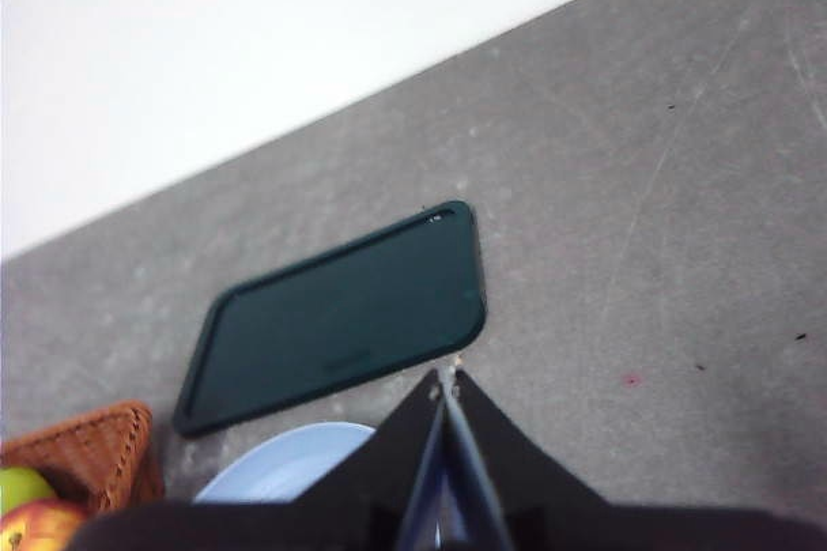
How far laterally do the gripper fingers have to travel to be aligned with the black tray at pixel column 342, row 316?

3 inches to the left

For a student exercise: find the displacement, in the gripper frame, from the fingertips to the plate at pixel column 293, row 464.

4 inches to the left, 8 inches down, 8 inches forward

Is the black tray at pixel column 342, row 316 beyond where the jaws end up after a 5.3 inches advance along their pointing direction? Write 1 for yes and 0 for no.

1

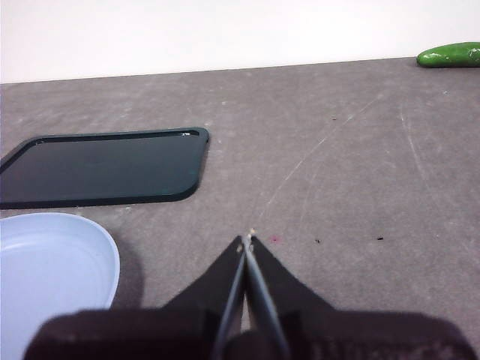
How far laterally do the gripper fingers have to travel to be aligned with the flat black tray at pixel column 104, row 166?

7 inches to the left

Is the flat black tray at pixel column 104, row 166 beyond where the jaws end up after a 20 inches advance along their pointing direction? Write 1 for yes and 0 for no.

0

